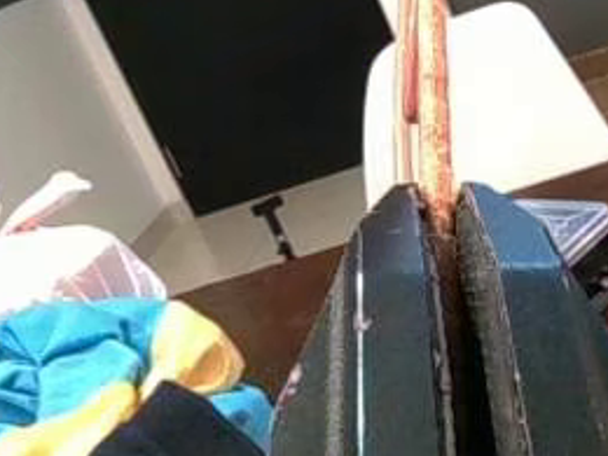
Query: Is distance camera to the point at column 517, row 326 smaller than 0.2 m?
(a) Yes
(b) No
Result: a
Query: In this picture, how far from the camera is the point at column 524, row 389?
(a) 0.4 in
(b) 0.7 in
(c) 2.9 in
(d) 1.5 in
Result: c
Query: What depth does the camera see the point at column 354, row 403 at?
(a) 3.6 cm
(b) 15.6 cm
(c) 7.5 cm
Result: c
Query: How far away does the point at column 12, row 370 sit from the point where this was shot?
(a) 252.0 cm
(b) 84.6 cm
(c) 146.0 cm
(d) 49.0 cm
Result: d
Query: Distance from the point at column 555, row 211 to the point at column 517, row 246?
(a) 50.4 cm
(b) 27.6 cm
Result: a
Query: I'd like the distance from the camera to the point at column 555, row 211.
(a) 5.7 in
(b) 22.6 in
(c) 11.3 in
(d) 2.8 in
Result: b
